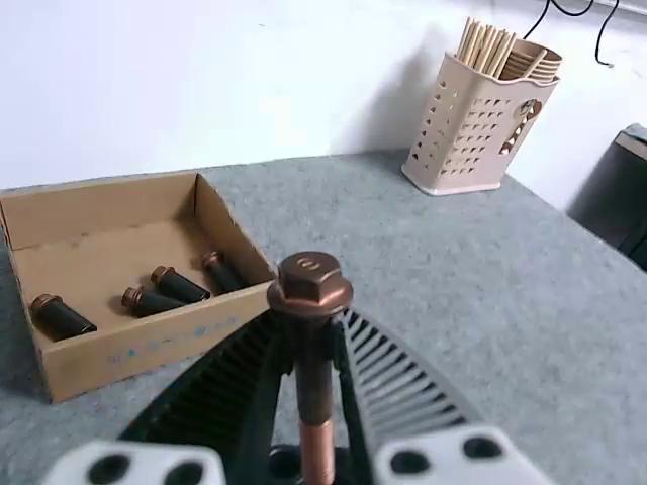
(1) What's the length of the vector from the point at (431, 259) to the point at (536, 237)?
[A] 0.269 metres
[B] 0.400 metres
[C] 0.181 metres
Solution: C
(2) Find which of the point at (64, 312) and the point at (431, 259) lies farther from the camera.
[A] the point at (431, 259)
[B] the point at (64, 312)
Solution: A
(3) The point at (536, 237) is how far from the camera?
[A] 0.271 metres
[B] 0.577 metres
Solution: B
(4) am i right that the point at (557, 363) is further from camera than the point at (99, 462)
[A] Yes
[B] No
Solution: A
